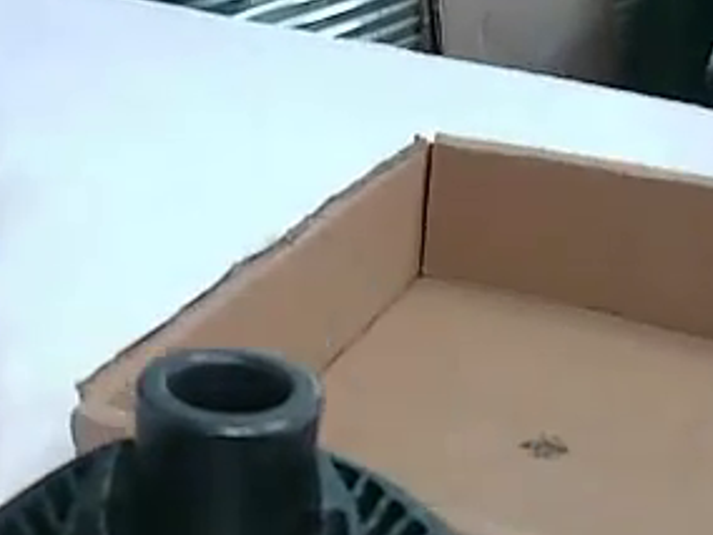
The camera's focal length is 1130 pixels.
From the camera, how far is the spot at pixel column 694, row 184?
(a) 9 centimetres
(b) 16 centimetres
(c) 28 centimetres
(c)
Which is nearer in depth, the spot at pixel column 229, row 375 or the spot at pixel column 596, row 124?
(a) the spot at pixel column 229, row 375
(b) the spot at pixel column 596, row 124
(a)
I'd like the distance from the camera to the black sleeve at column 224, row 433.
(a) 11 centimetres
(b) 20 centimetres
(a)
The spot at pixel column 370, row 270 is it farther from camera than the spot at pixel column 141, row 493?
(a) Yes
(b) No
(a)
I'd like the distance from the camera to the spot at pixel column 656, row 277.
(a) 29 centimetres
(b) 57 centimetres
(a)
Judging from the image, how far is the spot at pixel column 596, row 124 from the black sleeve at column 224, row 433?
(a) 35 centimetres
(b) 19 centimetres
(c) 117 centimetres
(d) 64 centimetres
(a)
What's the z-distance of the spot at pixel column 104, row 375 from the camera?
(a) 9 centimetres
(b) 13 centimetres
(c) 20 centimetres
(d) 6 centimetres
(c)
